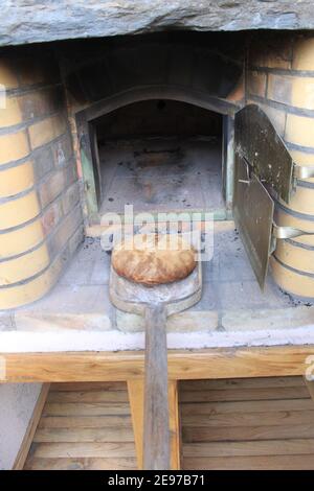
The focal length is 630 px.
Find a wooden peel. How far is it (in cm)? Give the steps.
Pixel: (156, 352)
Opposite edges: (156, 285), (156, 469)
Span in the image = 469 - 285 = 184 px
True span ≈ 52.7 cm
Depth = focal length × true span / span in the image = 630 × 52.7 / 184 = 180.4 cm
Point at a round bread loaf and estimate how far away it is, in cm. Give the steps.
Pixel: (154, 258)
Opposite edges: (111, 259), (194, 258)
Span in the image = √((194 - 111)² + (259 - 258)²) = 83 px
True span ≈ 25.1 cm
Depth = focal length × true span / span in the image = 630 × 25.1 / 83 = 190.5 cm
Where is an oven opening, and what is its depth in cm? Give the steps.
Pixel: (159, 158)
Opposite edges: (94, 155), (221, 161)
Span in the image = √((221 - 94)² + (161 - 155)²) = 127 px
True span ≈ 57.1 cm
Depth = focal length × true span / span in the image = 630 × 57.1 / 127 = 283.3 cm
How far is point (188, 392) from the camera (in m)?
2.76
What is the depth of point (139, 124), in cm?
319.2
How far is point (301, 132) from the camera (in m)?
1.76
